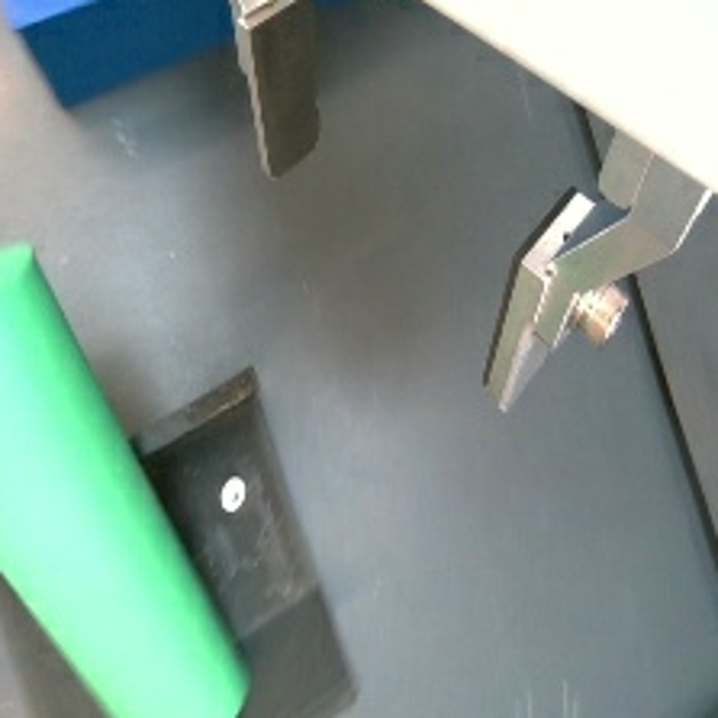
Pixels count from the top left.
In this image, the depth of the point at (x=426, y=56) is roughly 10.4 inches.
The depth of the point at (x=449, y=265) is 10.2 inches.
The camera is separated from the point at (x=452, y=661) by 9.7 inches.
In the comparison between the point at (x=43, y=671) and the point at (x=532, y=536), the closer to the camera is the point at (x=43, y=671).
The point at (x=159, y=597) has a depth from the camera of 6.4 inches.
